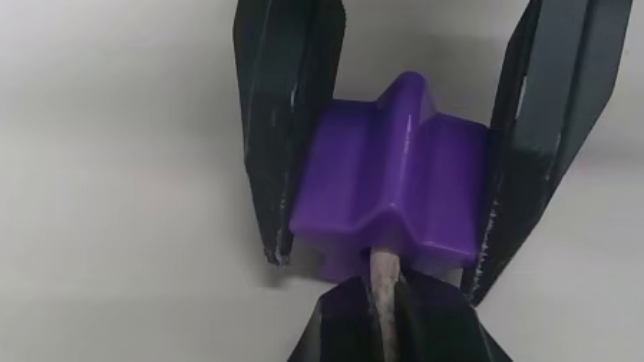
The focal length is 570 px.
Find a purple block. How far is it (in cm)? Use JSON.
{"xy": [393, 175], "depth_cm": 8.8}
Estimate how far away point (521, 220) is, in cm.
8.9
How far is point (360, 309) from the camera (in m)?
0.088
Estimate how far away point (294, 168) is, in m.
0.095
